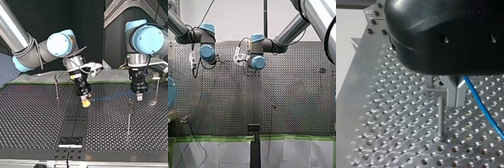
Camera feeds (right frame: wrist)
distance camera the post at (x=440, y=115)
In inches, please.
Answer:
10.0 in
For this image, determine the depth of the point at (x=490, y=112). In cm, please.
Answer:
31.9 cm
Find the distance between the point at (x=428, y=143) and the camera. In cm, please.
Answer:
29.8 cm
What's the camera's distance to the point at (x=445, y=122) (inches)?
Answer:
12.4 in
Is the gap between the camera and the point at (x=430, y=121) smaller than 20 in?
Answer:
Yep
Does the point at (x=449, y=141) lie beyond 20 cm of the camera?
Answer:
Yep
